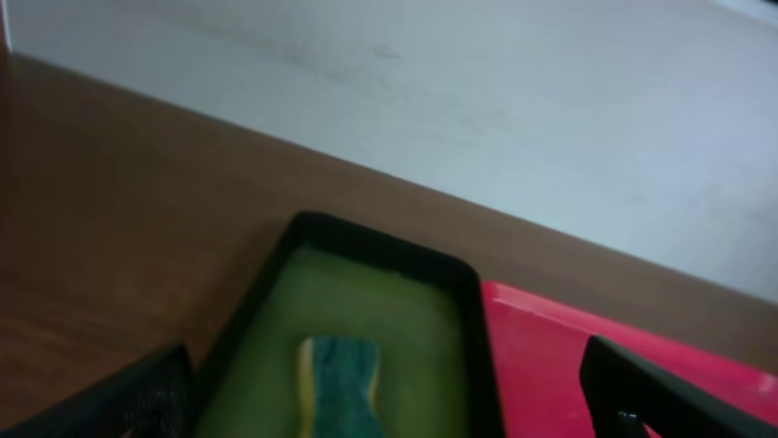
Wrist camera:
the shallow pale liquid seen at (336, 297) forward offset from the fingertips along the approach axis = 216mm
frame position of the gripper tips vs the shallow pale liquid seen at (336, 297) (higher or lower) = lower
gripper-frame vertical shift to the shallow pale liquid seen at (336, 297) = 146mm down
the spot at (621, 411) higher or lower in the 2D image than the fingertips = lower
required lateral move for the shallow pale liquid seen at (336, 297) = left
